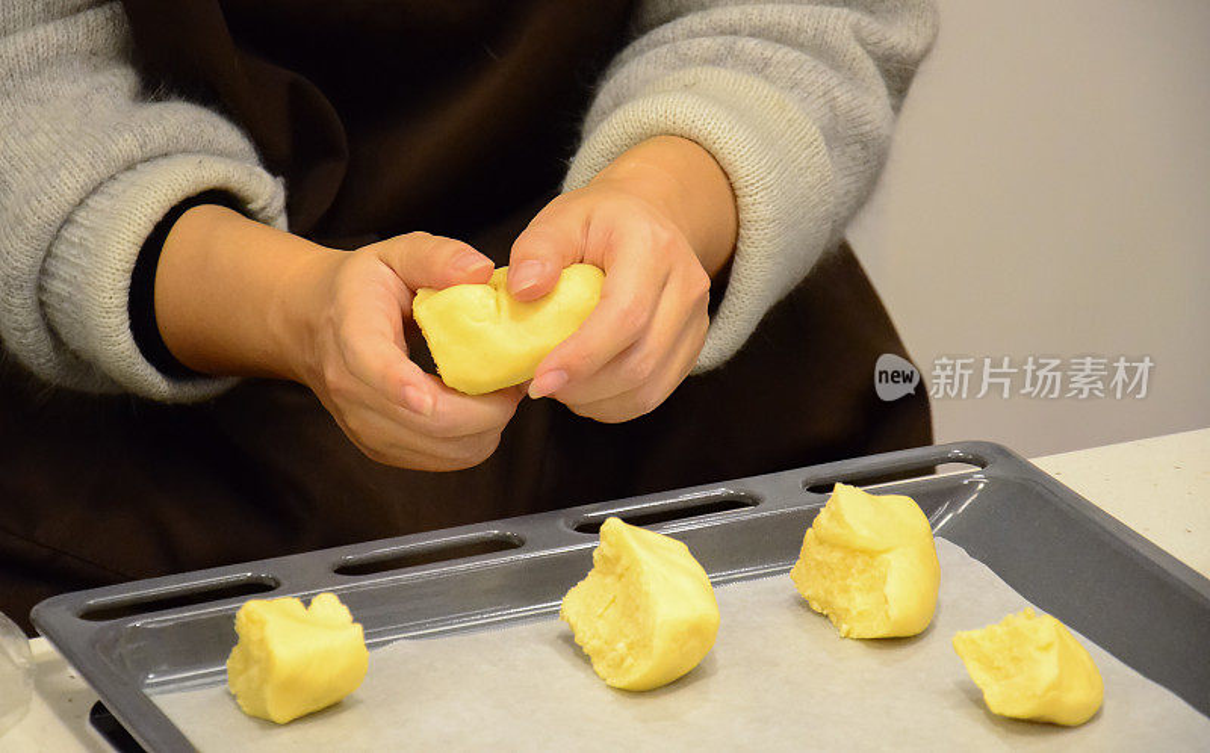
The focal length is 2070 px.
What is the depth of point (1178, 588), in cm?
102.8
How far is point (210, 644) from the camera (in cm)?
98.7
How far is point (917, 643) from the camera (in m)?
1.026
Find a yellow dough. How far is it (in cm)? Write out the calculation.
Pixel: (501, 327)
Edges: (428, 348), (599, 297)
Span in the image = √((599 - 428)² + (348 - 297)²) = 178 px
True span ≈ 8.5 cm
Depth = focal length · true span / span in the image = 2070 · 8.5 / 178 = 98.8 cm
